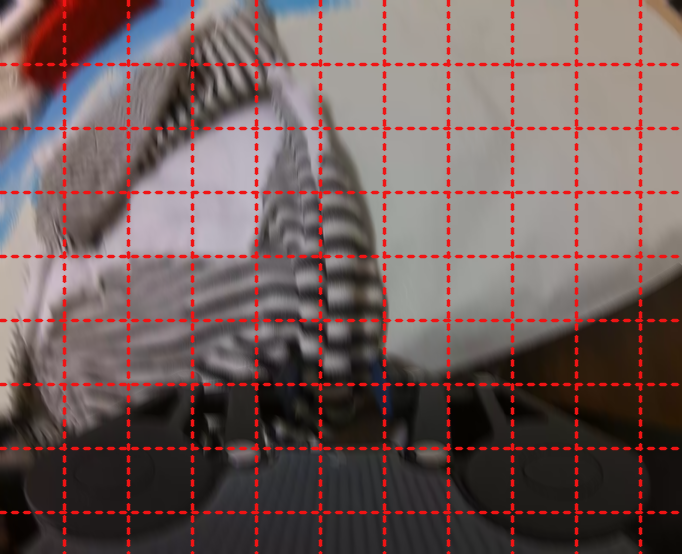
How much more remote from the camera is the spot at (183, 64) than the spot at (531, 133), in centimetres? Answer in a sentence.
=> Measured from the camera, the spot at (183, 64) sits behind the spot at (531, 133) by 7.4 centimeters.
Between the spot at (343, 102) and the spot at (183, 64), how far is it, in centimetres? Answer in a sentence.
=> distance from the spot at (183, 64) to the spot at (343, 102) is roughly 19.6 centimeters
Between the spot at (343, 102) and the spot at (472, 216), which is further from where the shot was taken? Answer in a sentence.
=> Of the spot at (472, 216) and the spot at (343, 102), the more distant from the viewpoint is the spot at (343, 102).
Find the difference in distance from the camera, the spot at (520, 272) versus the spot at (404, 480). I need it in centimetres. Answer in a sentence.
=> Measured from the camera, the spot at (520, 272) sits behind the spot at (404, 480) by 11.1 centimeters.
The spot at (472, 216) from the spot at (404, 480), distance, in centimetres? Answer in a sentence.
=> Measured point to point, the spot at (472, 216) and the spot at (404, 480) are 16.3 centimeters apart.
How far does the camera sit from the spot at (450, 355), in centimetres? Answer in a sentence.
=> Along the camera's viewing axis, the spot at (450, 355) is 16.7 centimeters out.
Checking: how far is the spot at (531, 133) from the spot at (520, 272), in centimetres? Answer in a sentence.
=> Between the spot at (531, 133) and the spot at (520, 272), the distance is 10.9 centimeters.
